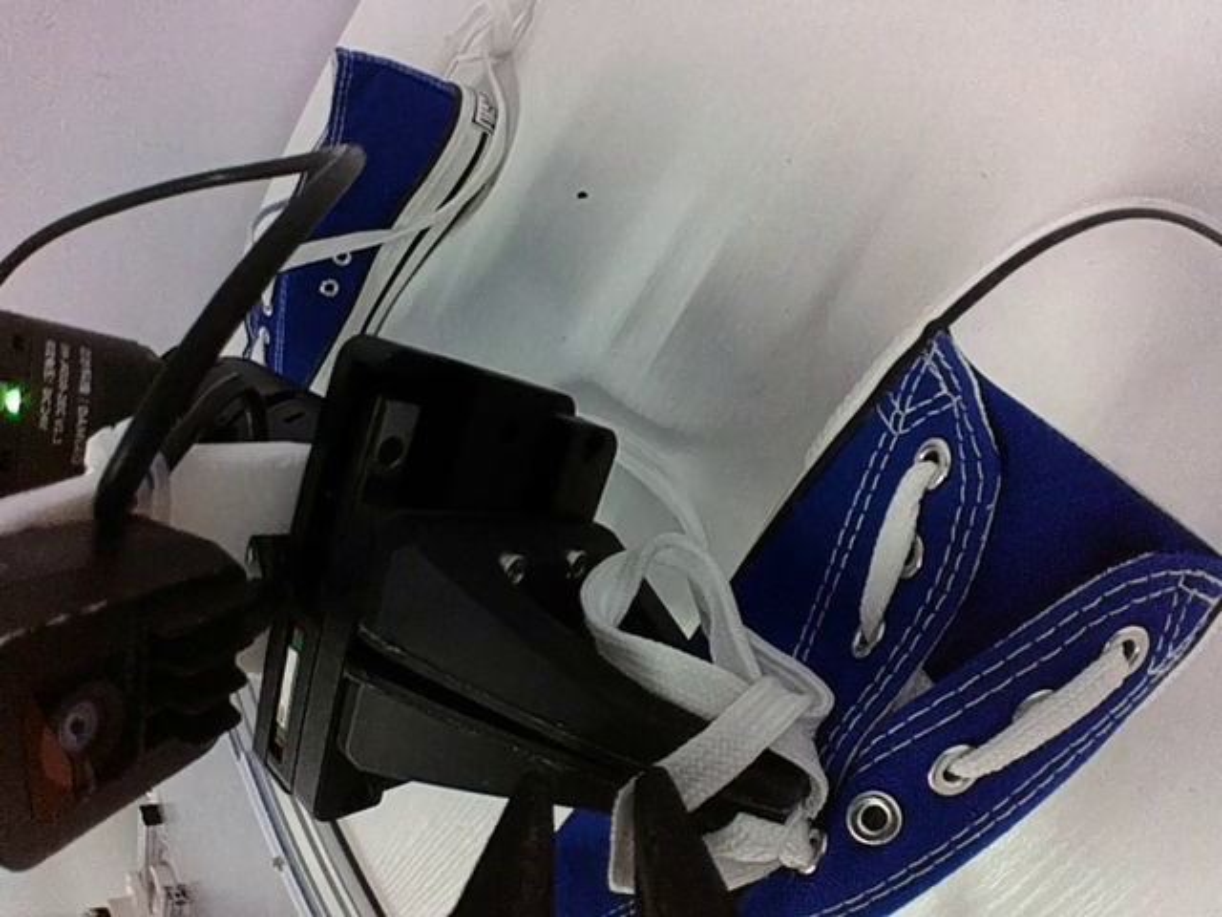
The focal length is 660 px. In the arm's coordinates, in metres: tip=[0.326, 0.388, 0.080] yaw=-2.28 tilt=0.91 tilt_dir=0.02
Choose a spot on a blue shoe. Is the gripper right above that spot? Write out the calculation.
Blue shoe: at (426, 132)
Spot straight below the gripper: (613, 788)
Offset right in the picture ~ -0.130 m
Offset up in the picture ~ 0.209 m
Picture right, in the arm's axes = (cos(yaw), sin(yaw)) = (cos(-2.28), sin(-2.28)) = (-0.651, -0.759)
Picture up, in the arm's axes = (-sin(yaw), cos(yaw)) = (0.759, -0.651)
Move = offset right * picture right + offset up * picture up = -0.130 * (-0.651, -0.759) + 0.209 * (0.759, -0.651) = (0.243, -0.037) m
Target = tip + move = (0.326, 0.388) + (0.243, -0.037) = (0.569, 0.351) m
Distance to move = sqrt(0.243**2 + (-0.037)**2) = 0.246 m
Lined up (within 0.02 m)? 0.246 >= 0.02, so no
